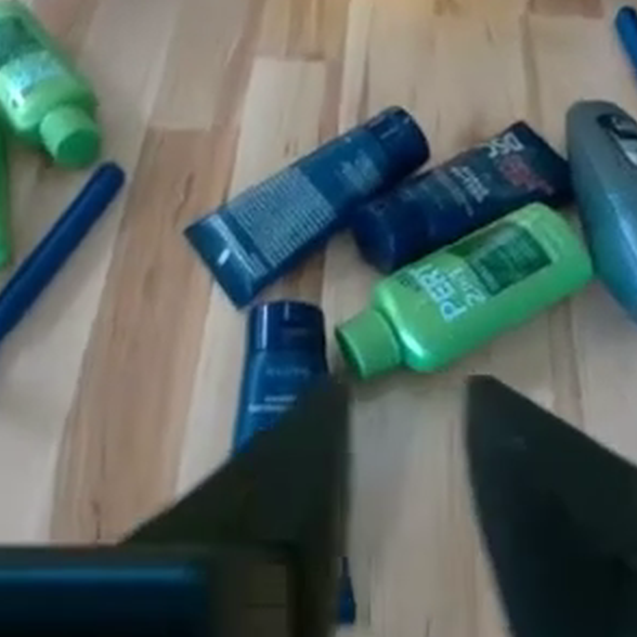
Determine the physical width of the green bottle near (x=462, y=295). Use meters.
0.038 meters
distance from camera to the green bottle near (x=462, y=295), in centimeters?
25.8 centimeters
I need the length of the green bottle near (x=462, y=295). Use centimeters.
9.9 centimeters
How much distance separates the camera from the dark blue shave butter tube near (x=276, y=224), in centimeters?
28.7 centimeters
